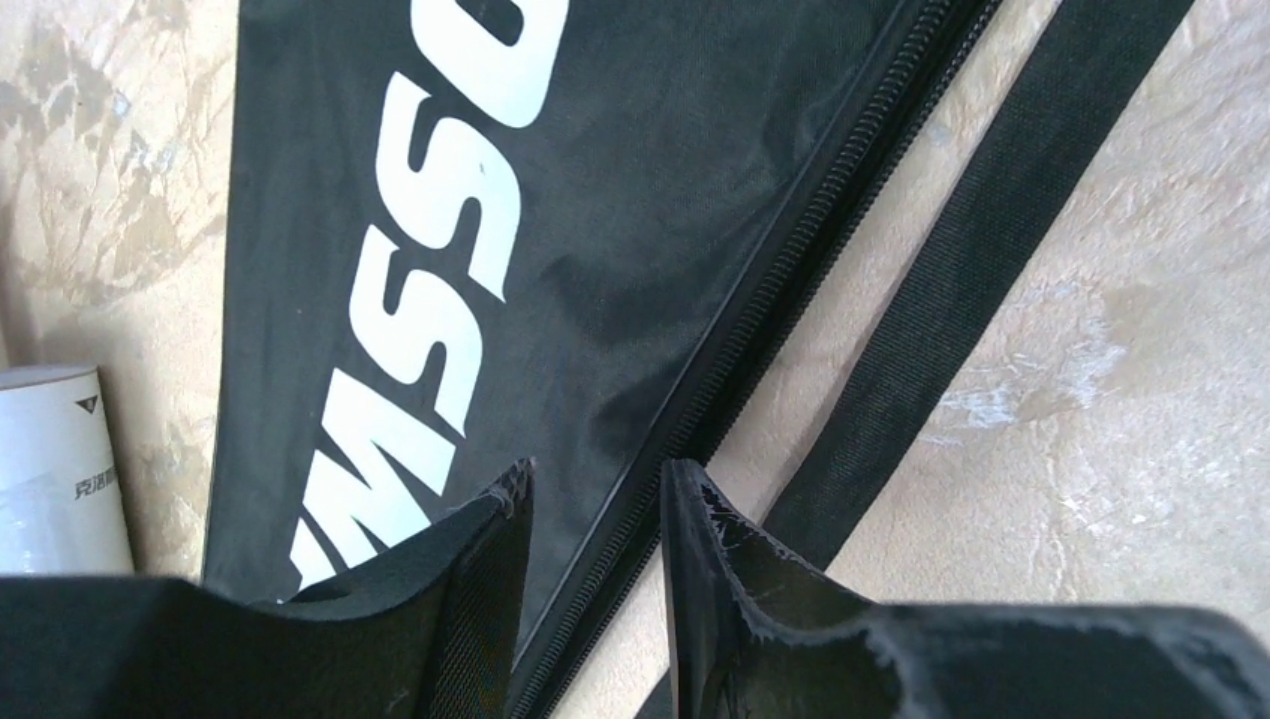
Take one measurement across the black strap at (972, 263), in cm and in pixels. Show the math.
Actual size ≈ 1.9 cm
Edge pixels: (928, 236), (1008, 286)
Size in pixels = √((1008 - 928)² + (286 - 236)²) = 94 px
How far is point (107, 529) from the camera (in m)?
0.236
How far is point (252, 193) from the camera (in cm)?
20.0
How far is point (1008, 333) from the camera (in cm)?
13.0
